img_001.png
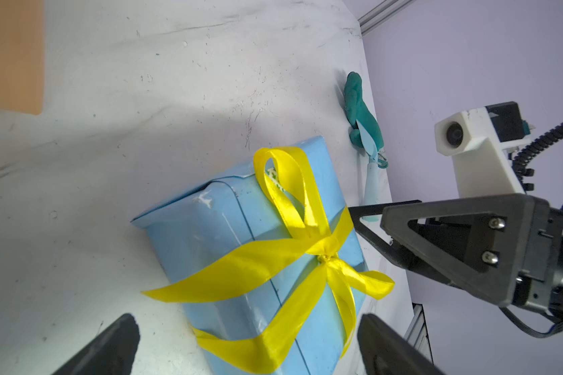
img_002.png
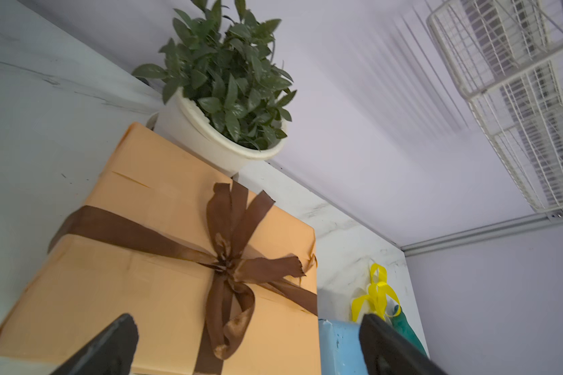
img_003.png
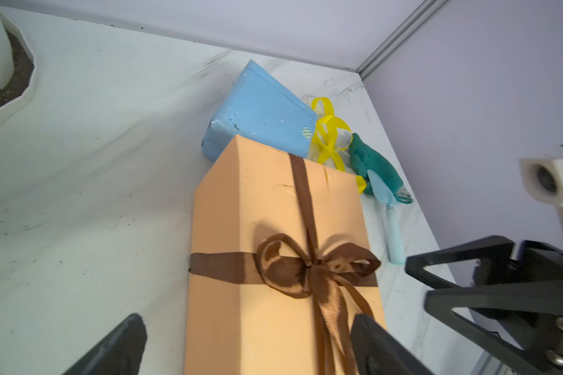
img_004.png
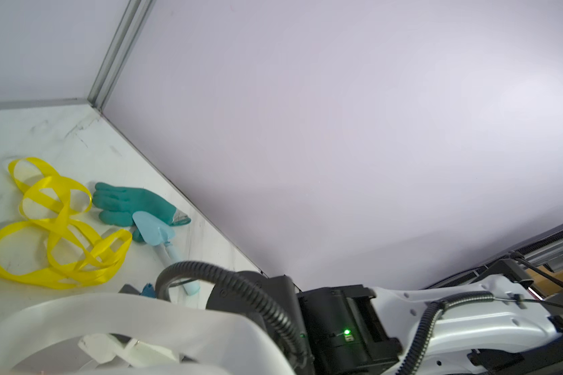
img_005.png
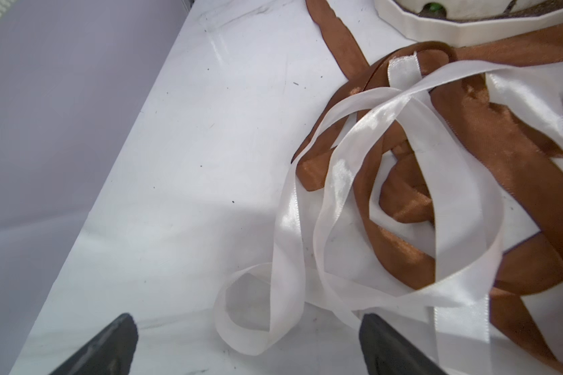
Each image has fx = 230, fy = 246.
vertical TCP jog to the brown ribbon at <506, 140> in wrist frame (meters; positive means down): -0.059
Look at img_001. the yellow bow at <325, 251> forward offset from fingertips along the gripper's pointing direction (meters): 0.055
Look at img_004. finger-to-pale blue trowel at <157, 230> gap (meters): 0.413
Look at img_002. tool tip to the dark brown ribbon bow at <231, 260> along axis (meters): 0.080
